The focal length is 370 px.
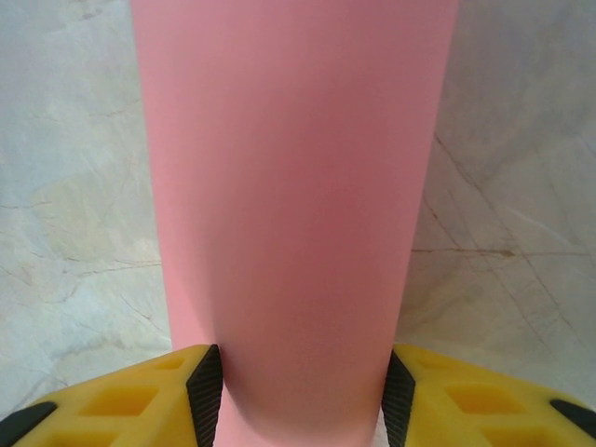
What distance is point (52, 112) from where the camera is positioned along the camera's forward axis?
127 millimetres

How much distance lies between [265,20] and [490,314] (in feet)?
0.259

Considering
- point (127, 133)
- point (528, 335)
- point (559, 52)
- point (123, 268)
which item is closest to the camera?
point (559, 52)

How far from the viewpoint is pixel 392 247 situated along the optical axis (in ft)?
0.253

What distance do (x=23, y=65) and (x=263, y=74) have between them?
0.358 feet

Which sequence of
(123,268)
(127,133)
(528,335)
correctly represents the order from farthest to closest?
(123,268), (127,133), (528,335)

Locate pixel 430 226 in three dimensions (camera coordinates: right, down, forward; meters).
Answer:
(0.032, 0.000, 0.084)

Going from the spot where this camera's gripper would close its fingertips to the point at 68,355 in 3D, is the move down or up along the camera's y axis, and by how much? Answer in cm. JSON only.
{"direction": "down", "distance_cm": 3.4}

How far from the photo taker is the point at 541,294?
0.079m

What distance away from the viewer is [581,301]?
0.076m

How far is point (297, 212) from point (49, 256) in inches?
5.71

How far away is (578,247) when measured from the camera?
72 millimetres

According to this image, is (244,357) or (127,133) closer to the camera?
(244,357)

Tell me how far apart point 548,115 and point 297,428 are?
0.092 metres

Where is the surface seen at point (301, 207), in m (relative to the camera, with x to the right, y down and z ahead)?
(0.001, -0.003, 0.072)

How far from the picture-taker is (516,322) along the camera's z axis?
3.29 inches

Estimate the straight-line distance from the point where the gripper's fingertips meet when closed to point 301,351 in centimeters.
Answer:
1.0

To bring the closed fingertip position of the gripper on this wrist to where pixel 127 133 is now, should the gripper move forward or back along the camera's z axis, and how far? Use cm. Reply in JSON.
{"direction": "forward", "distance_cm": 2.2}

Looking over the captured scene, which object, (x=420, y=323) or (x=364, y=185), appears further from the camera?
(x=420, y=323)

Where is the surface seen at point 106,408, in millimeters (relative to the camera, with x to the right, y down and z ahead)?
(-35, 34, 67)

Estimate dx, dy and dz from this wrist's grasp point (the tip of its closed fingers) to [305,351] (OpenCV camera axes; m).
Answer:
(0.001, -0.006, -0.009)

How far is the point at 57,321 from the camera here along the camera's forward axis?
185mm

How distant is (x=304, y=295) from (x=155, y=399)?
0.034 meters

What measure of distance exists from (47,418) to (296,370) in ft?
0.163

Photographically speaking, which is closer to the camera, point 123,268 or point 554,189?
point 554,189

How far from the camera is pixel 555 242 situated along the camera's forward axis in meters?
0.074

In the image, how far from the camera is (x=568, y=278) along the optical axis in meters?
0.075
